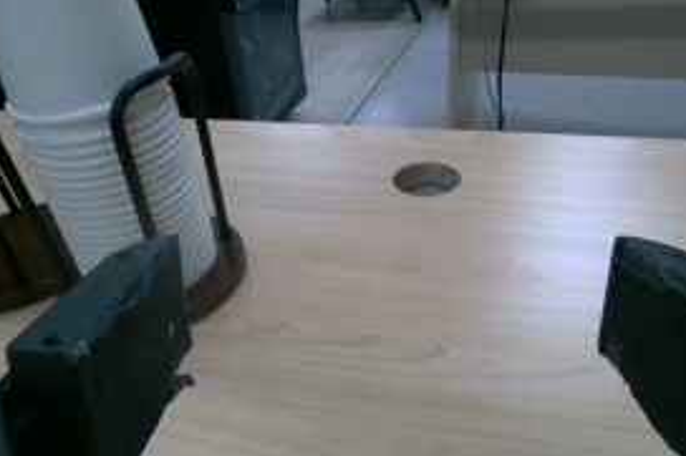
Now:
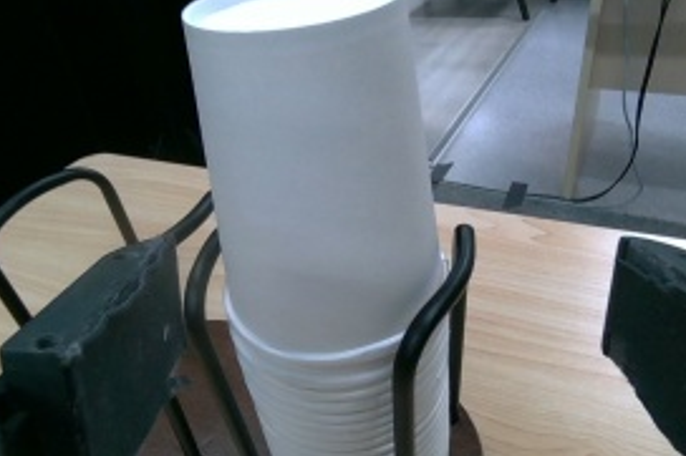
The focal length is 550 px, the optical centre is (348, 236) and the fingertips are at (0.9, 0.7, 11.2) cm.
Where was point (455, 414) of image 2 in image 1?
[226, 231]
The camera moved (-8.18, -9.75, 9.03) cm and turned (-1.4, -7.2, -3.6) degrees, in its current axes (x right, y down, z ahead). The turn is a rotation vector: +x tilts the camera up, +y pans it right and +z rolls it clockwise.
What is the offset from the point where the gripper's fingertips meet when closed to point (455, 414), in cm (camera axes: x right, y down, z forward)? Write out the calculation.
Same point in image 1: (226, 231)
Lens distortion: small
Corrected for the turn = (226, 231) rotated by (1.4, 7.2, 3.6) degrees = (298, 212)
Parallax in y = 212 - 414 = -202 px
Pixels from centre = 212 - 236 = -24 px
Depth = (focal length * move down - pixels from centre * move ahead) / parallax = (550 * (-9.75) - (-24) * 9.03) / (-202) = (-5362.5 - (-216.72)) / (-202) = -5145.78 / (-202) = 25.5 cm
Right of the camera = (x - centre x) * depth / focal length = (455 - 348) * 25.5 / 550 = 5.0 cm
Down from the camera = (y - centre y) * depth / focal length = (414 - 236) * 25.5 / 550 = 8.3 cm
Offset = (right, down, depth) - fingertips = (5.0, 8.3, 25.5) - (0.9, 0.7, 11.2) = (4.1, 7.6, 14.3) cm
Is that point where the fingertips would close? no
